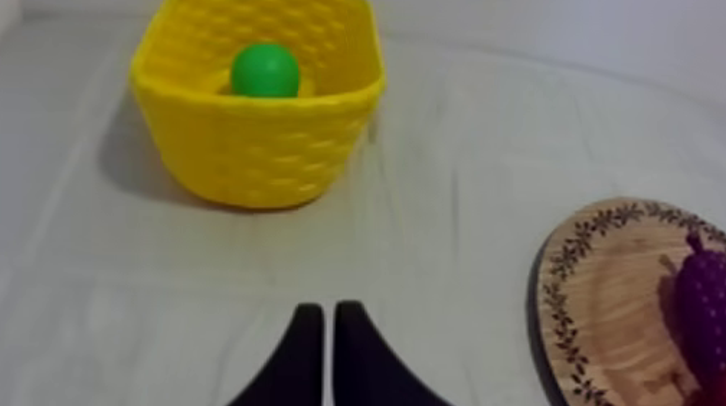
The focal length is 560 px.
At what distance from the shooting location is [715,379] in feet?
1.183

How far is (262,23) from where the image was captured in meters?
0.544

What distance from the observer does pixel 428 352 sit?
38.5 centimetres

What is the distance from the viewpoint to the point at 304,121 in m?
0.397

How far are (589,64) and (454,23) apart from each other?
206mm

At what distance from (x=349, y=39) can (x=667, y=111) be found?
47.3 centimetres

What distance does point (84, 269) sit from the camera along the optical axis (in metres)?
0.406

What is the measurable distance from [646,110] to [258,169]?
54.3 cm

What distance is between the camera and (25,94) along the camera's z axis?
0.576m

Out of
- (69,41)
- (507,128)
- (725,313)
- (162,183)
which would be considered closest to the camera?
(725,313)

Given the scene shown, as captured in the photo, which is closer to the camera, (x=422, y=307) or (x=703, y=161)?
(x=422, y=307)

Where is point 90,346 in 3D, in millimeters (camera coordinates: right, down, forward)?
(-195, 102, 356)

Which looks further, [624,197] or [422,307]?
[624,197]

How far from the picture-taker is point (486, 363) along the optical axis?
1.251ft

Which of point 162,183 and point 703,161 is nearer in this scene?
point 162,183

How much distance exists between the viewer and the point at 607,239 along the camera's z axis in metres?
0.469

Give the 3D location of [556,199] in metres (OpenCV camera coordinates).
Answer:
(0.189, -0.004, 0.522)

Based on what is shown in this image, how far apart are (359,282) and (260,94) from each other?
0.194m

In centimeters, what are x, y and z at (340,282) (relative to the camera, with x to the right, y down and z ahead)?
(-1.7, 6.1, 42.6)

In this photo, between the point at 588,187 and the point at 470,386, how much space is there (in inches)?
10.77

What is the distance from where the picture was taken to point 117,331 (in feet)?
1.207

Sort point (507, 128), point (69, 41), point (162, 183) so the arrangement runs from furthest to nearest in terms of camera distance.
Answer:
point (69, 41), point (507, 128), point (162, 183)

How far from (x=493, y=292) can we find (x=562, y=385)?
96mm
